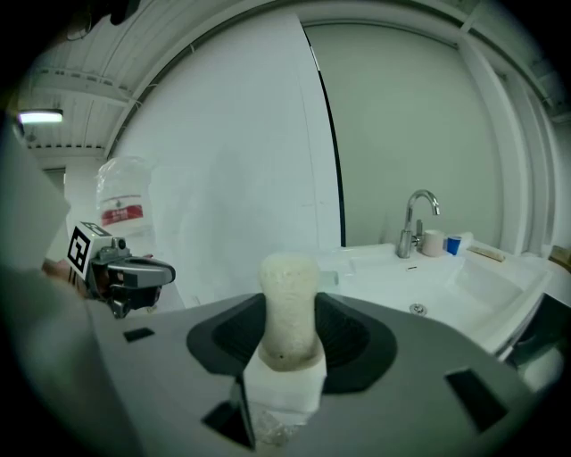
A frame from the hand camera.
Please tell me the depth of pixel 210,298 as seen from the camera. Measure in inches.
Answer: 31.4 in
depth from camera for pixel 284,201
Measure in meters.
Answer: 0.564 m
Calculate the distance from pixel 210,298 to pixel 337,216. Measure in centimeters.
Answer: 95.7 cm
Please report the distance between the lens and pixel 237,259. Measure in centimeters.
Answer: 67.5 cm
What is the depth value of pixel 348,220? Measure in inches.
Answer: 25.3 in
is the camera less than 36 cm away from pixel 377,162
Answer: no
